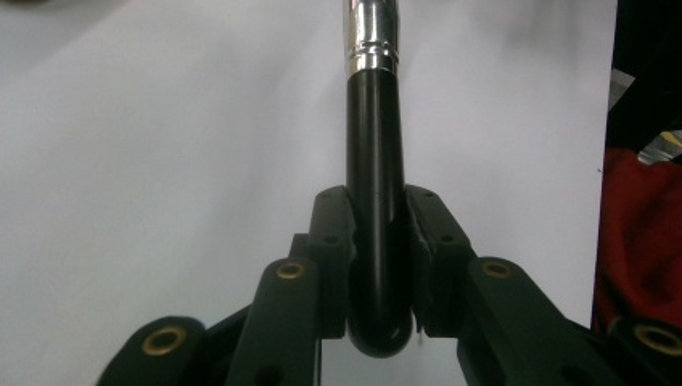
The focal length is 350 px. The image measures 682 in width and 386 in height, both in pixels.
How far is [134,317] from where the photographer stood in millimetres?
122

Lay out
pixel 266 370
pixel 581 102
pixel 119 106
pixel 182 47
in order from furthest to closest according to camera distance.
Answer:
pixel 581 102, pixel 182 47, pixel 119 106, pixel 266 370

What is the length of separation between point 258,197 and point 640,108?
51.1 cm

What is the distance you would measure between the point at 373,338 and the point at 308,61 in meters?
0.163

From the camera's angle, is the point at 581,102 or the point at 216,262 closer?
the point at 216,262

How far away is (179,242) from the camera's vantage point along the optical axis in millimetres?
138

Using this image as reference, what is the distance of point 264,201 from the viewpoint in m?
0.153

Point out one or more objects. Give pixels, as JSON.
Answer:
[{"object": "makeup brush", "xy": [373, 200]}]

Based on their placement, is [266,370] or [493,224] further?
[493,224]

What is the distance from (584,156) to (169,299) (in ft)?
0.750

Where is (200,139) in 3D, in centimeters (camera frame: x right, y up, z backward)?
(-6.6, 2.5, -16.2)

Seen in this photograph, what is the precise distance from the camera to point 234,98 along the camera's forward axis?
0.581 ft

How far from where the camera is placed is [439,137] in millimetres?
191

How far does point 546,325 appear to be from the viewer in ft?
0.181

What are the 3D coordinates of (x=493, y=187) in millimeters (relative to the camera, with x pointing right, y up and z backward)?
(78, 3, -181)

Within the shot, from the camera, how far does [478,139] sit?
196 mm

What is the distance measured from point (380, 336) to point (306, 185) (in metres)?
0.090

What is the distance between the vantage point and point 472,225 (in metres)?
0.167
